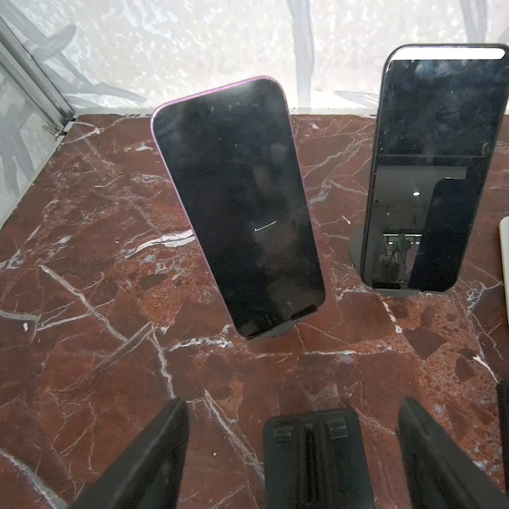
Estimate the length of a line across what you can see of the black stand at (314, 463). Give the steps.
Physical span ≈ 7.0 cm
Edges: (265, 470), (365, 457)
Apparent span = √((365 - 265)² + (470 - 457)²) = 101 px
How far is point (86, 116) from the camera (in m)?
0.417
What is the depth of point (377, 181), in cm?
18.8
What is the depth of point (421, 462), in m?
0.079
